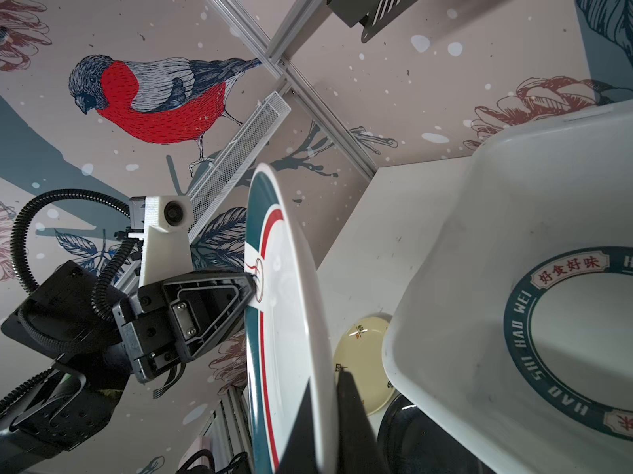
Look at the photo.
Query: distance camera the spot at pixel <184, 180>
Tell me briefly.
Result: The camera sees the spot at pixel <184, 180> at a depth of 0.656 meters.
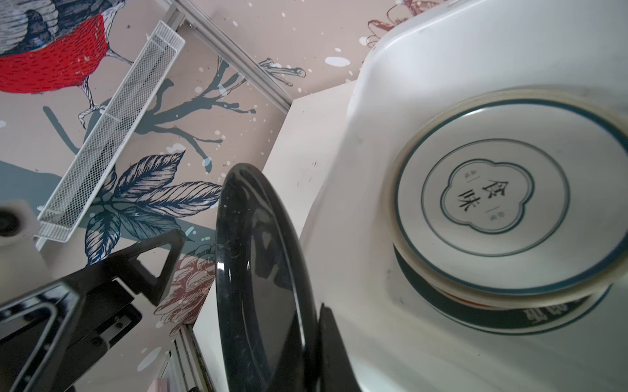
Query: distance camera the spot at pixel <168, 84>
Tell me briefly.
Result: The camera sees the spot at pixel <168, 84> at a depth of 0.565 meters.
